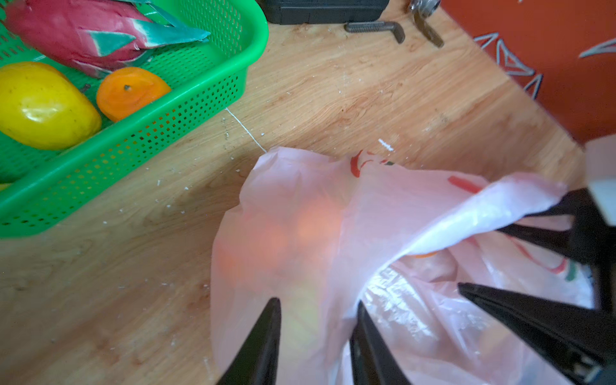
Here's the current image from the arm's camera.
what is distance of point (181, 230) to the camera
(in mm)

252 millimetres

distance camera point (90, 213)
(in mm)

240 millimetres

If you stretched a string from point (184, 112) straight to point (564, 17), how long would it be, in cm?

72.2 centimetres

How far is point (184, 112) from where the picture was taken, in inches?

9.5 inches

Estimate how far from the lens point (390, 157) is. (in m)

0.343 metres

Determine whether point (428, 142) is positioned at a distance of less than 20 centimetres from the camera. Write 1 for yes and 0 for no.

0

